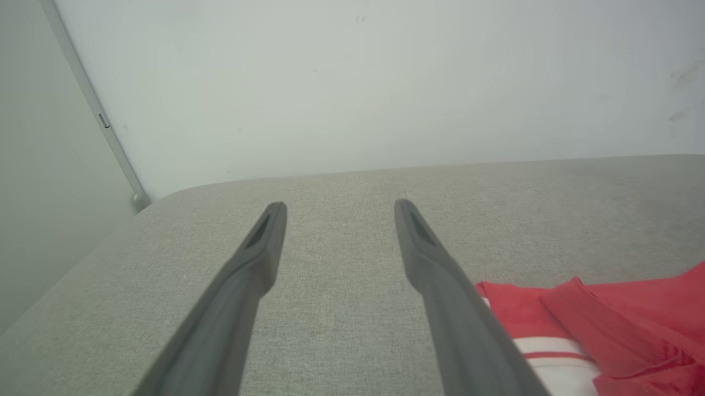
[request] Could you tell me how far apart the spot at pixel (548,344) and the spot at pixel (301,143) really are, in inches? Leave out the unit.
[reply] 24.4
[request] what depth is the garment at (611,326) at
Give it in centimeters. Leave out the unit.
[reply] 16.3
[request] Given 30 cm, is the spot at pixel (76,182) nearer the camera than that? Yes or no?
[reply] no
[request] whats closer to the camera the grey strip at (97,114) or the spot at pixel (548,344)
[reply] spot at pixel (548,344)
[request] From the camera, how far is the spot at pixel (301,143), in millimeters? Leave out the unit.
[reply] 692
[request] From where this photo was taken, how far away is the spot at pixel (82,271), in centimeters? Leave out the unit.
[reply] 33.4
